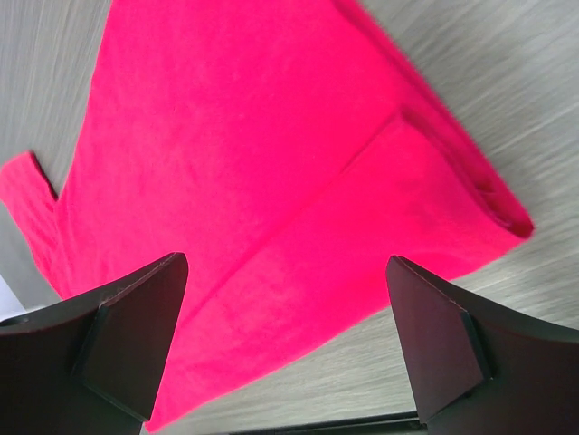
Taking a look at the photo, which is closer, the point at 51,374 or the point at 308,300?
the point at 51,374

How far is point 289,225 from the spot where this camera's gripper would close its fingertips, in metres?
0.133

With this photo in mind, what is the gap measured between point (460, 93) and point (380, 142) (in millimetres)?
51

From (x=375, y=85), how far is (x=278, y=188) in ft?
0.345

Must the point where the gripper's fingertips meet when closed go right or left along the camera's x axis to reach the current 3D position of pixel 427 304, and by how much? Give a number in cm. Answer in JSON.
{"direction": "right", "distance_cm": 4.3}

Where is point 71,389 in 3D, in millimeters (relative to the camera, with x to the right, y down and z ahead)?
(-45, 35, 72)

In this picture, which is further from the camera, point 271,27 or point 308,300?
point 308,300

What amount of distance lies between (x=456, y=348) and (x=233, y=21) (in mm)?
240

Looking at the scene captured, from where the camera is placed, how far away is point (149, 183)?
1.175ft

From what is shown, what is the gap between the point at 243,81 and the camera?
0.254 meters

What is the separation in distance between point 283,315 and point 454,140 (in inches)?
8.31

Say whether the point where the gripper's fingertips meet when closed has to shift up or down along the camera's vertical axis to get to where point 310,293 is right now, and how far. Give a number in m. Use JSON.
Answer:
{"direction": "down", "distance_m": 0.046}

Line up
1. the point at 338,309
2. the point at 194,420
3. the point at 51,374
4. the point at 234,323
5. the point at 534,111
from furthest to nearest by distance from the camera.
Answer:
1. the point at 194,420
2. the point at 234,323
3. the point at 338,309
4. the point at 534,111
5. the point at 51,374

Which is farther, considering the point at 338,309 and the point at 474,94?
the point at 338,309

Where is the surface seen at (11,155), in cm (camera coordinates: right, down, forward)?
(-40.7, -9.0, 51.0)

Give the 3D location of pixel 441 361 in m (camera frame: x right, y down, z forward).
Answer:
(0.040, 0.039, 0.095)

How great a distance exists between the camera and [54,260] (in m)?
0.563

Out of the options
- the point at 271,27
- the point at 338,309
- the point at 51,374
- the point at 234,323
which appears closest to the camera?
the point at 51,374

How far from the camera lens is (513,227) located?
0.182 metres

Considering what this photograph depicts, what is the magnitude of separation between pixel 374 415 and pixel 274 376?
0.109 meters

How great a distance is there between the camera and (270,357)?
361 mm

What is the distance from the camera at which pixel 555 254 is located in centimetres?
19.3

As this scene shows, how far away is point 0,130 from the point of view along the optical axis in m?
0.498

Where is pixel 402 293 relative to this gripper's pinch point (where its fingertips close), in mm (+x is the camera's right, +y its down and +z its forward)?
(43, 10, -21)

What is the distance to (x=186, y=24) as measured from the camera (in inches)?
10.30

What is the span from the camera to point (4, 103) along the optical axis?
1.515 feet
